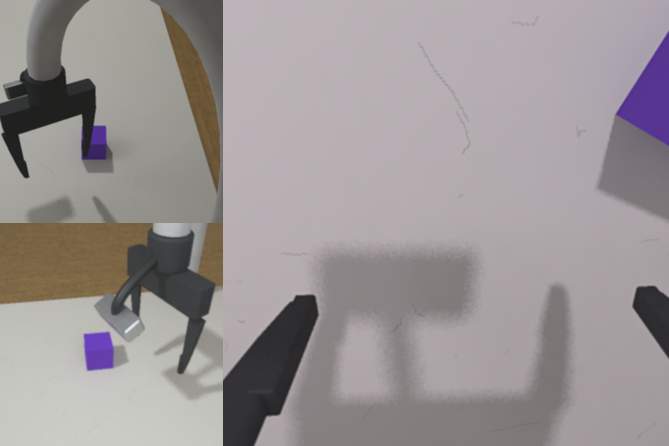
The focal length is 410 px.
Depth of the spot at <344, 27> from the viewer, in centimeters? Its depth is about 15.0 cm.
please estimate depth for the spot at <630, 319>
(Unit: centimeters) I'd estimate 22.4 cm.
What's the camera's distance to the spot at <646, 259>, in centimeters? Roughly 20.5 cm from the viewpoint.
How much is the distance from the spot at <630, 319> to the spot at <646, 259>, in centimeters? Approximately 3.9 cm.
